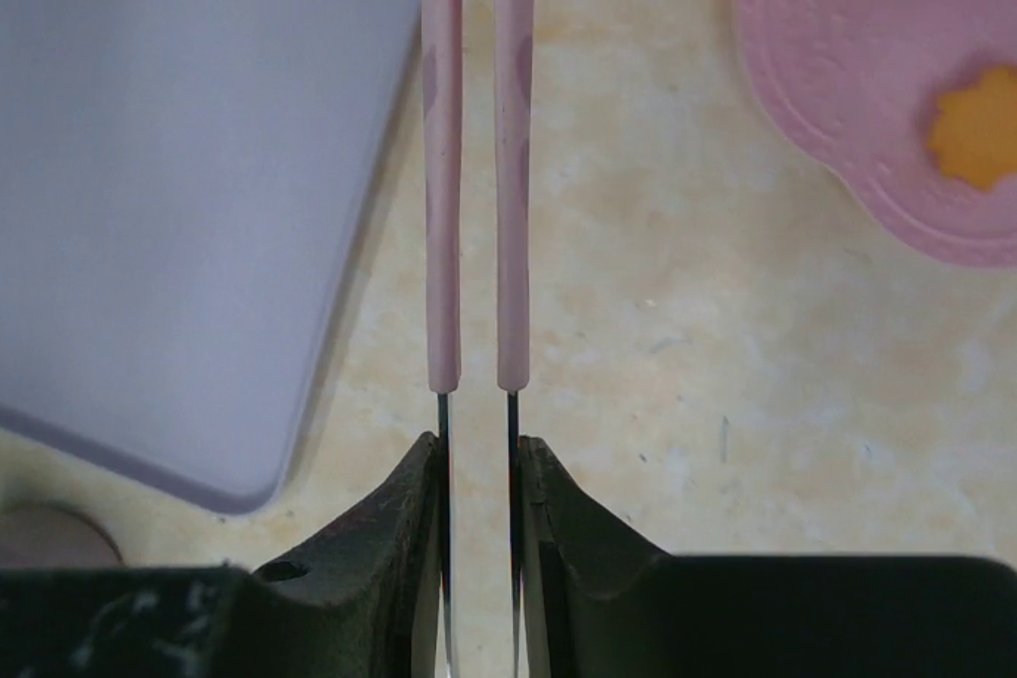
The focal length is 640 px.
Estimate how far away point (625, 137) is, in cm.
26.4
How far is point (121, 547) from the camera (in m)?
0.368
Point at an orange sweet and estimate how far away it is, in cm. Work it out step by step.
Location: (997, 121)
Endpoints: (974, 84), (1014, 173)
Size in pixels = √((1014 - 974)² + (173 - 84)²) = 98 px
True size ≈ 3.7 cm
Distance = focal length × true size / size in pixels = 640 × 3.7 / 98 = 24.2 cm
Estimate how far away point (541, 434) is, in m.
0.313
